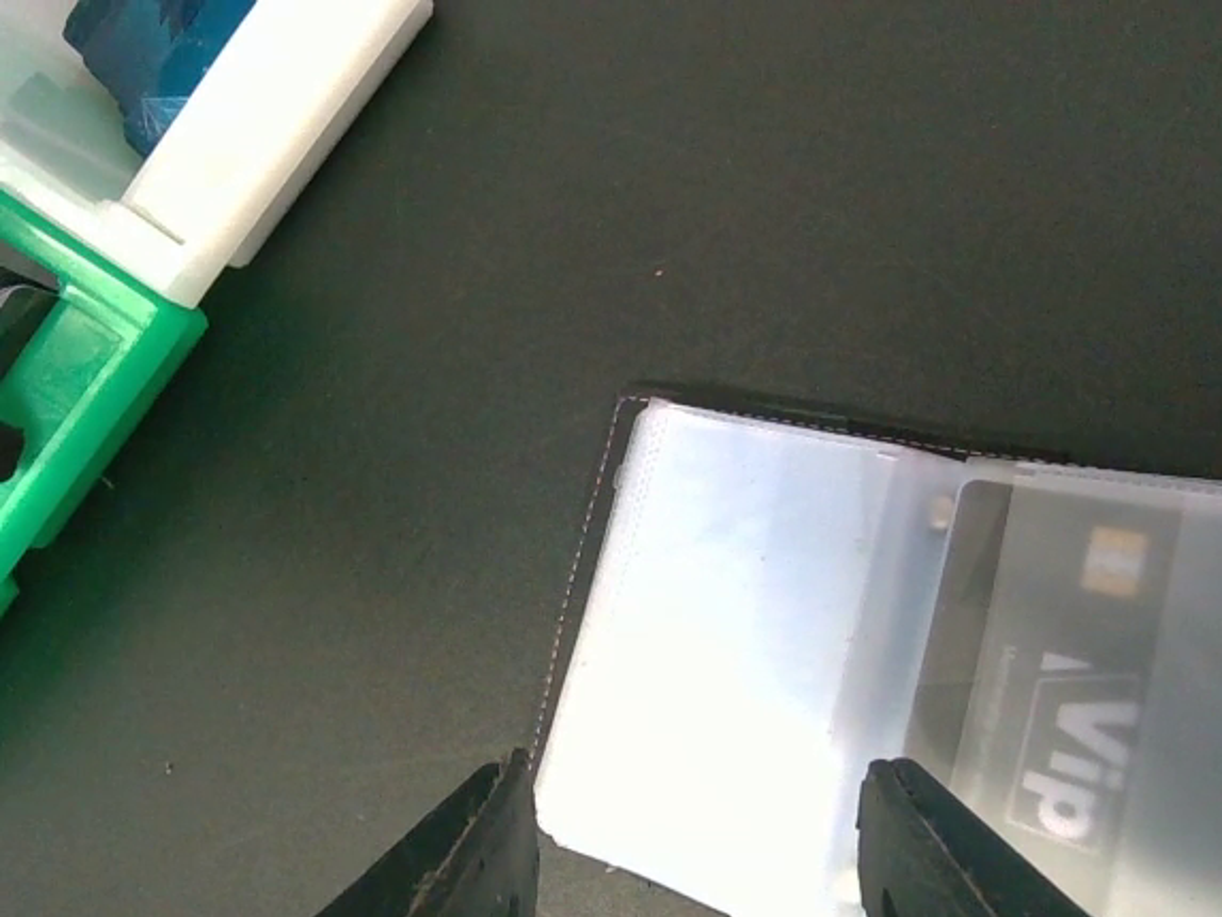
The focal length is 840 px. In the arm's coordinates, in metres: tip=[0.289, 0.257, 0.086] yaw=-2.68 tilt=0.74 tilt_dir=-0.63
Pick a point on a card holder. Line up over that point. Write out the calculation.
Card holder: at (802, 585)
Going straight down, the gripper lands at: (837, 755)
Offset right in the image ≈ -0.005 m
Offset up in the image ≈ 0.032 m
Image right, in the arm's axes = (cos(yaw), sin(yaw)) = (cos(-2.68), sin(-2.68)) = (-0.895, -0.445)
Image up, in the arm's axes = (-sin(yaw), cos(yaw)) = (0.445, -0.895)
Move = offset right × image right + offset up × image up = -0.005 × (-0.895, -0.445) + 0.032 × (0.445, -0.895) = (0.019, -0.026) m
Goal = tip + move = (0.289, 0.257) + (0.019, -0.026) = (0.308, 0.231) m
Distance to move = √(0.019² + (-0.026)²) = 0.032 m
Lined up before the move (within 0.02 m)? 0.032 ≥ 0.02, so no
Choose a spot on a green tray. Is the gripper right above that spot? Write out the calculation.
Green tray: at (107, 350)
Going straight down, the gripper lands at: (837, 755)
Offset right in the image ≈ -0.196 m
Offset up in the image ≈ 0.104 m
Image right, in the arm's axes = (cos(yaw), sin(yaw)) = (cos(-2.68), sin(-2.68)) = (-0.895, -0.445)
Image up, in the arm's axes = (-sin(yaw), cos(yaw)) = (0.445, -0.895)
Move = offset right × image right + offset up × image up = -0.196 × (-0.895, -0.445) + 0.104 × (0.445, -0.895) = (0.222, -0.006) m
Goal = tip + move = (0.289, 0.257) + (0.222, -0.006) = (0.511, 0.251) m
Distance to move = √(0.222² + (-0.006)²) = 0.222 m
Lined up (within 0.02 m)? 0.222 ≥ 0.02, so no
